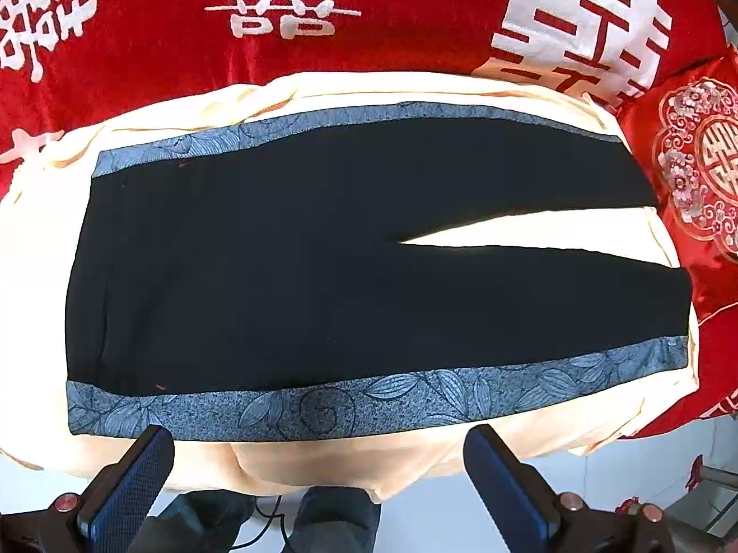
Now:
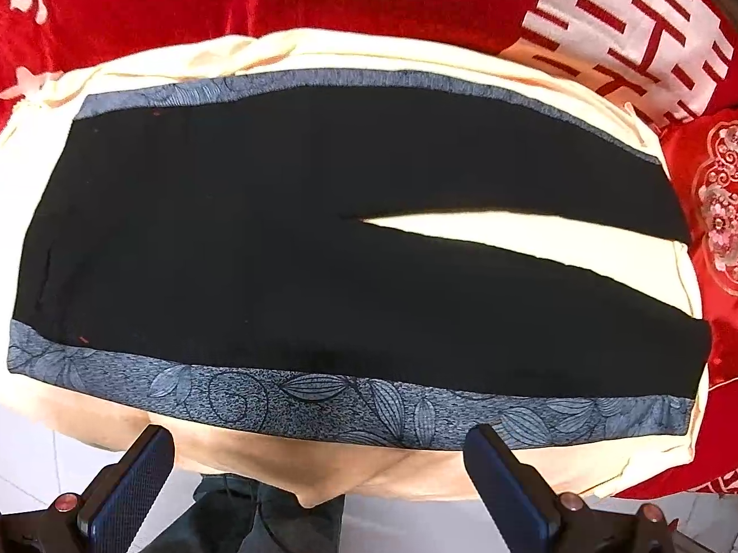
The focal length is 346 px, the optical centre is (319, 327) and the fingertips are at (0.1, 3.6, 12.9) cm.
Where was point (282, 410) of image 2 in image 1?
[368, 412]
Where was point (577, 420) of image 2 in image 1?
[595, 371]
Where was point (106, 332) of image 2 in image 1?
[179, 375]
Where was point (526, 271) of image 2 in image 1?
[533, 260]
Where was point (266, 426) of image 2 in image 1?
[356, 429]
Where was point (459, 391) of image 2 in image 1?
[504, 366]
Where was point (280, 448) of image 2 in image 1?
[369, 446]
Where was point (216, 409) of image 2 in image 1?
[308, 425]
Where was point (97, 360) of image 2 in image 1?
[181, 404]
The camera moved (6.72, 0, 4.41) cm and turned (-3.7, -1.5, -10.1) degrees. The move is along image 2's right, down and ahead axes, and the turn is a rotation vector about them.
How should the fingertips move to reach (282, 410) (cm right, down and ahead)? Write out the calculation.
Same point in image 1: (368, 412)
Lens distortion: small
With the camera's turn undone = (368, 412) rotated by (3.7, 1.5, 10.1) degrees = (363, 397)
Parallax in x = 363 − 282 = 81 px
Pixels from centre = 363 − 319 = 44 px
Depth = (focal length × move right − pixels from centre × move ahead) ÷ parallax = (346 × 6.72 − 44 × 4.41) ÷ 81 = (2325.12 − 194.04) ÷ 81 = 2131.08 ÷ 81 = 26.3 cm
Right of the camera ≈ -2.9 cm
Down from the camera ≈ 6.5 cm
From the fingertips = (right, down, depth) − fingertips = (-2.9, 6.5, 26.3) − (0.1, 3.6, 12.9) = (-3.0, 2.9, 13.4) cm
Would closing now pinch that exact spot? no
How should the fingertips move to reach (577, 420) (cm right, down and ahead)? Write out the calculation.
Same point in image 1: (595, 371)
Lens distortion: too large to triangulate
Depth by eye ≈ 23.1 cm
Right of the camera ≈ 22.5 cm
Down from the camera ≈ 8.2 cm
From the fingertips = (right, down, depth) − fingertips = (22.5, 8.2, 23.1) − (0.1, 3.6, 12.9) = (22.4, 4.6, 10.2) cm
Would closing now pinch that exact spot? no
